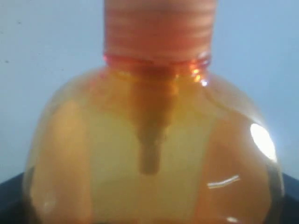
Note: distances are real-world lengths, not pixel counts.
Length of the straight line joining the point at (224, 44) and the point at (20, 166)?
Approximately 49.9cm
Length of the straight line joining the point at (74, 11) and the point at (67, 20)?
Approximately 2.0cm
Length of the straight line joining the point at (21, 165) and the point at (288, 11)?
Approximately 67.6cm
i need the depth for the point at (270, 9)
Approximately 52.9cm
